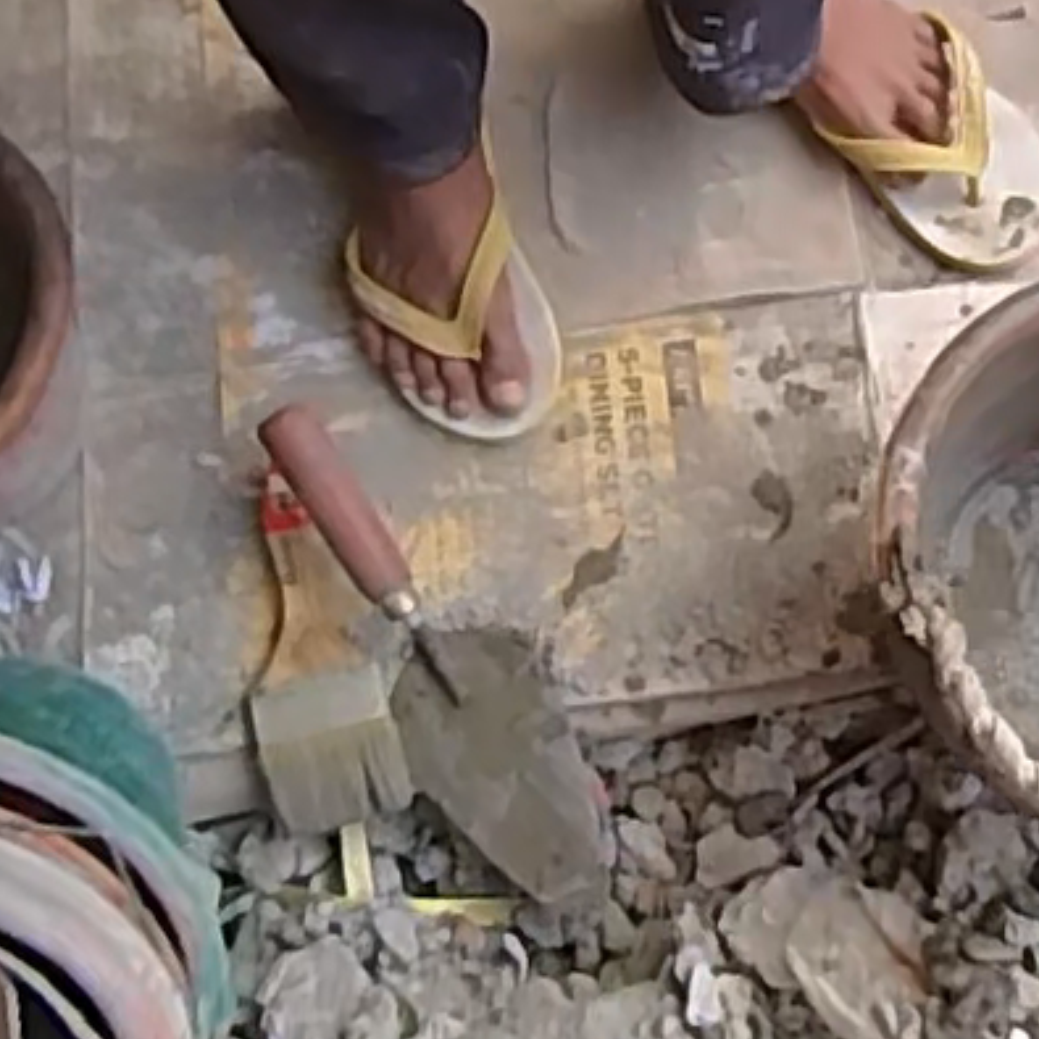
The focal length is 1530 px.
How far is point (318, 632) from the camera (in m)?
0.831
